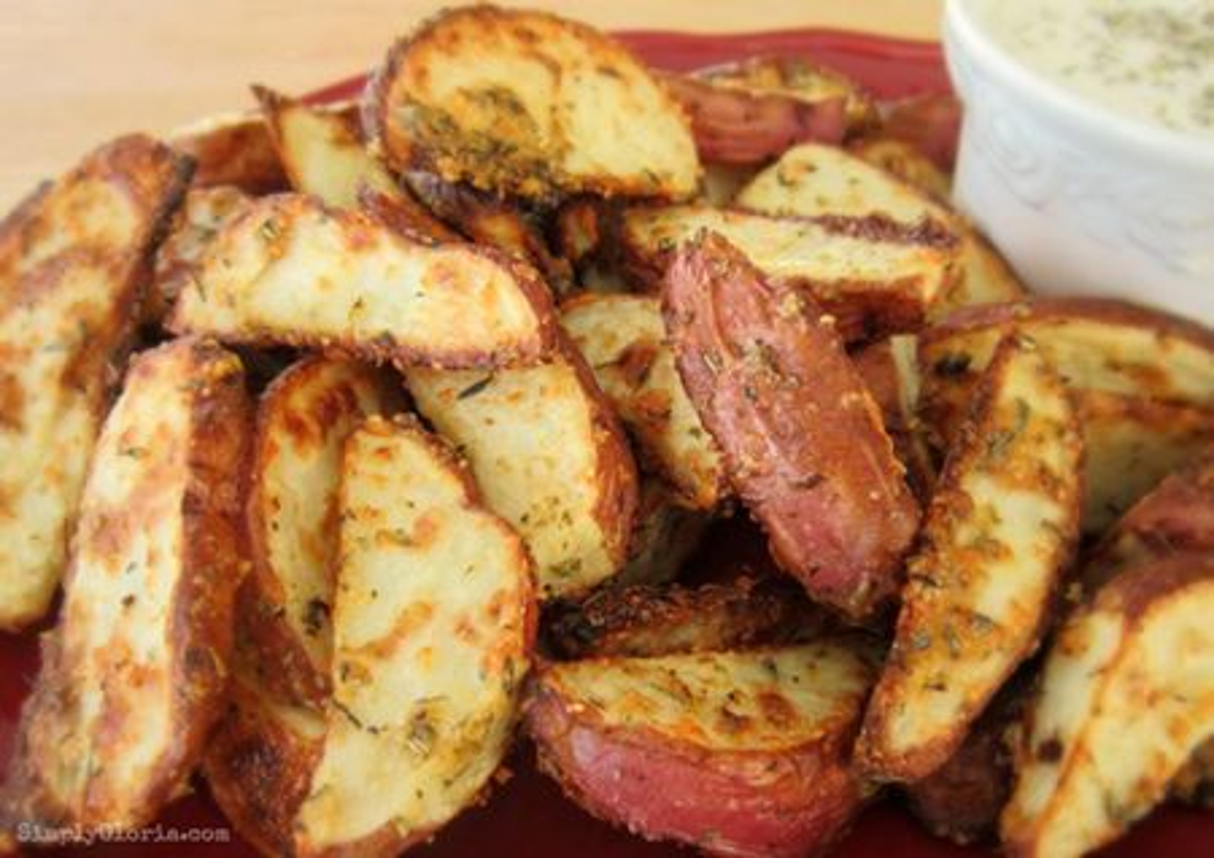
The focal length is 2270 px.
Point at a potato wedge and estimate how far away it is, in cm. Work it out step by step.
Location: (980, 567)
Opposite edges: (905, 778), (1050, 368)
Apparent span = sqrt((1050 - 905)**2 + (778 - 368)**2) = 435 px
True span ~ 6.4 cm
Depth = focal length * true span / apparent span = 2270 * 6.4 / 435 = 33.4 cm
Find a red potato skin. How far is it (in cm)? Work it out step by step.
Location: (791, 427)
Opposite edges: (694, 241), (886, 603)
Apparent span = sqrt((886 - 694)**2 + (603 - 241)**2) = 410 px
True span ~ 5.9 cm
Depth = focal length * true span / apparent span = 2270 * 5.9 / 410 = 32.7 cm
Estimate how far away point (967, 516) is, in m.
0.338
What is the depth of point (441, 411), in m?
0.358
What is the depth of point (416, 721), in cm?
32.5
